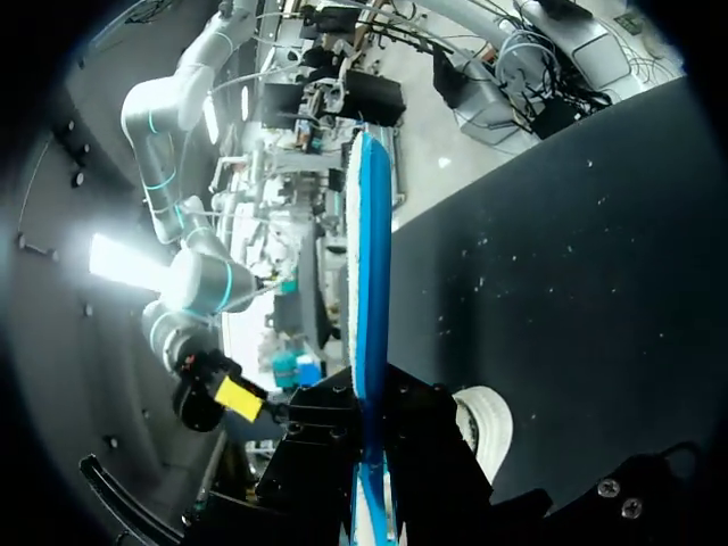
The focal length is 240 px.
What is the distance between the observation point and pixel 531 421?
0.468ft

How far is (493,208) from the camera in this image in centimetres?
19.7

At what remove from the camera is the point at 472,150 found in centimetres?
106.4

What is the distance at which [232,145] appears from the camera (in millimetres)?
3880

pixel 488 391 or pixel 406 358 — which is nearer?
pixel 488 391

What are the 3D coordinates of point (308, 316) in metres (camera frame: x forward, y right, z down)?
(1.588, -0.420, 0.253)

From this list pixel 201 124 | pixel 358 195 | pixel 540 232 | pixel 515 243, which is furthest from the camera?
pixel 201 124

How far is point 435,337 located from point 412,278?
92 mm

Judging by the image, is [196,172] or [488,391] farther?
[196,172]

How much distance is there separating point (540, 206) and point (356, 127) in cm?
217.2

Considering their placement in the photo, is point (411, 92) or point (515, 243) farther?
point (411, 92)

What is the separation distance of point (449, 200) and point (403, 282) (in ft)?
0.49

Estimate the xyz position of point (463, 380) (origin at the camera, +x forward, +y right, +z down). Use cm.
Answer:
(23.0, 10.0, 10.9)

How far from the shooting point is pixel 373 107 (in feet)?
5.48

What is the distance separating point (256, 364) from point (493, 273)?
17.847ft

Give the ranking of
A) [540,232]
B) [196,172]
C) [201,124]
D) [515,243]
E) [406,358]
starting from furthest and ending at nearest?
1. [196,172]
2. [201,124]
3. [406,358]
4. [515,243]
5. [540,232]

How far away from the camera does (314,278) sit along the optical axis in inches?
51.15

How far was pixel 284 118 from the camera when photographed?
1.74 meters

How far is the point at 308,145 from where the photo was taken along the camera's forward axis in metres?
2.04

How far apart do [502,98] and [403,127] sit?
4.438 ft

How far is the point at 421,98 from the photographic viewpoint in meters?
1.46

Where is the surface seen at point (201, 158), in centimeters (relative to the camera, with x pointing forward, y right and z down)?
(331.0, -321.1, -230.0)

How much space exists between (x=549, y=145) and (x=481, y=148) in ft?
3.68
